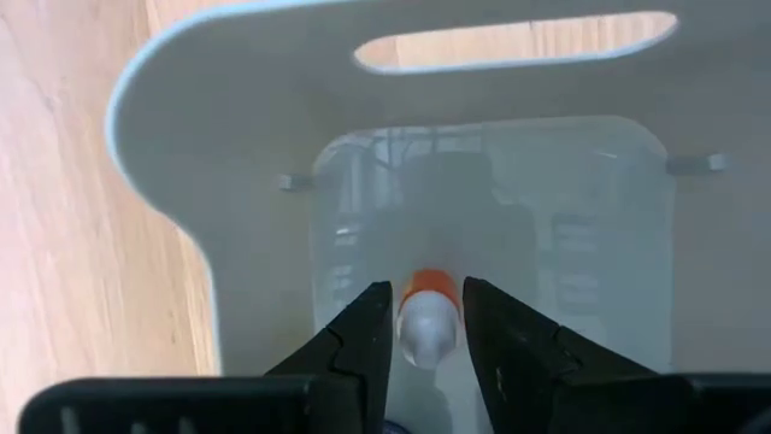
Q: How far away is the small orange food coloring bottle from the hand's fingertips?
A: 1.3 centimetres.
